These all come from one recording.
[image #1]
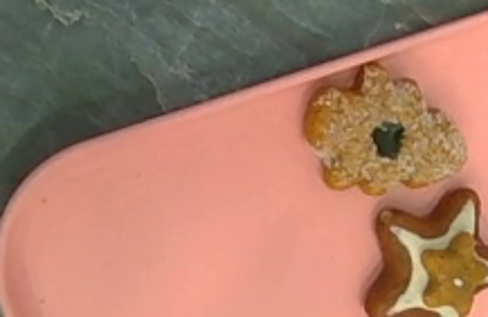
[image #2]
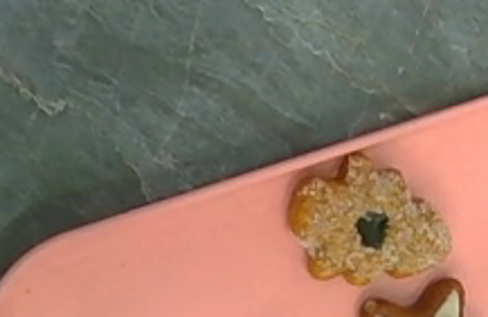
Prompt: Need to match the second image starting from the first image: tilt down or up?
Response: Up.

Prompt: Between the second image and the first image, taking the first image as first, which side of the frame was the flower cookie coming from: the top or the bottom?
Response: The top.

